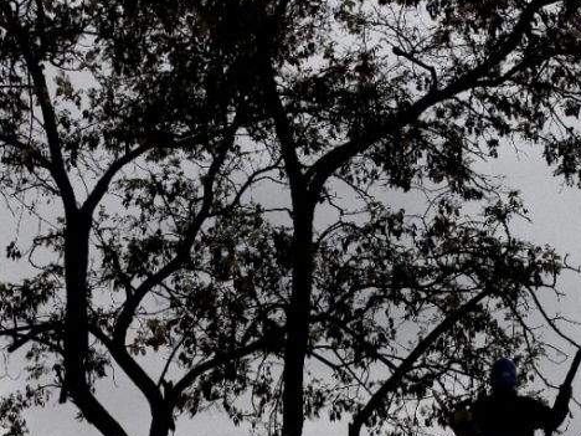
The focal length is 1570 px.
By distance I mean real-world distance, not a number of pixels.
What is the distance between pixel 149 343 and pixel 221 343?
65 centimetres

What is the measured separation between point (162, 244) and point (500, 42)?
137 inches

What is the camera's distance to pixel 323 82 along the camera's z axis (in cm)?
1388

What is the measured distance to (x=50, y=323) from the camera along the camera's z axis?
13.4 metres

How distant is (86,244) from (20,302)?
1.19 metres

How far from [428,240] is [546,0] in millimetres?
2449

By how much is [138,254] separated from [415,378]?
8.86ft

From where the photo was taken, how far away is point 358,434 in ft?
35.3

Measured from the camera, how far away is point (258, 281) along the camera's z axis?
14160 mm

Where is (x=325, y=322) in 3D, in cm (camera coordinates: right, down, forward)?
(31, 92, 1383)

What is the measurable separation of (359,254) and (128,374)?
2.36 m

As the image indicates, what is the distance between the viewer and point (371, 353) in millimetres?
13745

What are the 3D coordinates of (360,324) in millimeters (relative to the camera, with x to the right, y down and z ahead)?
(629, 957, 14120)

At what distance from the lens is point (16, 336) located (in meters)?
13.2

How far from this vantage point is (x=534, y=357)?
546 inches

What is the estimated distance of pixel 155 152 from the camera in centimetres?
1388

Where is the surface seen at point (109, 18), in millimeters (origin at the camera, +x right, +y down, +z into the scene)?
(-1578, -1747, 13730)

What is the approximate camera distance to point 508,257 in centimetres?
1346
